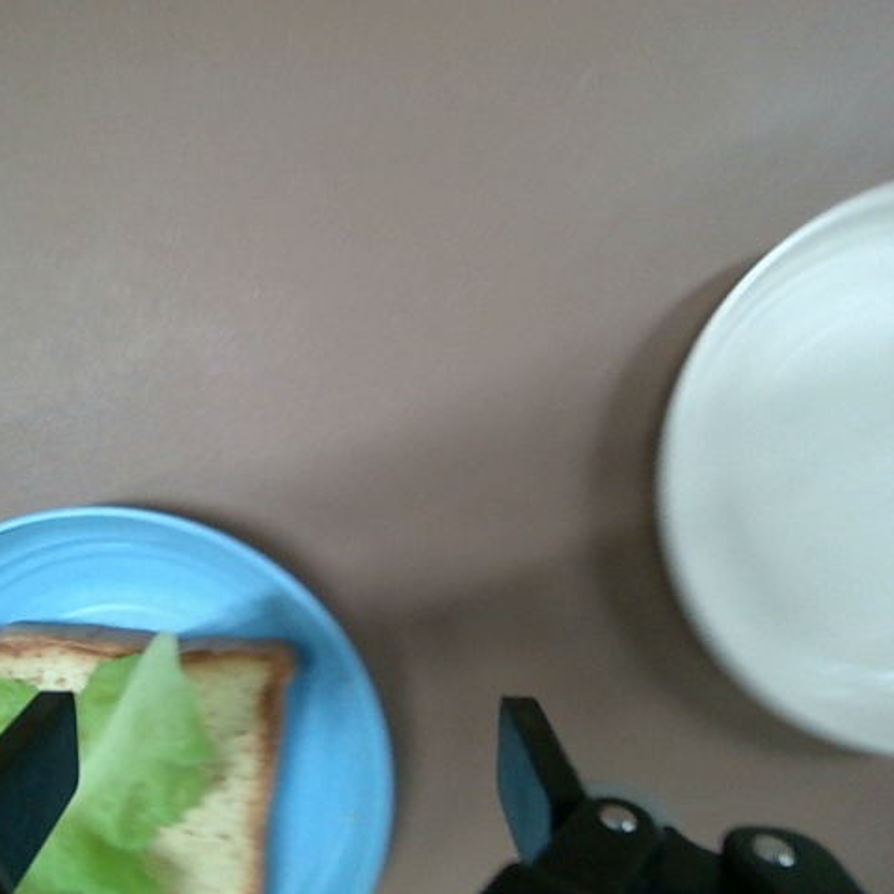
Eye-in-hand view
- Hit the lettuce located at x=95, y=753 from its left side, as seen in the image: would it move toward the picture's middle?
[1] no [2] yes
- 2
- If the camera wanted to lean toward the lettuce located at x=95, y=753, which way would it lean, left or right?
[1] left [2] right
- 1
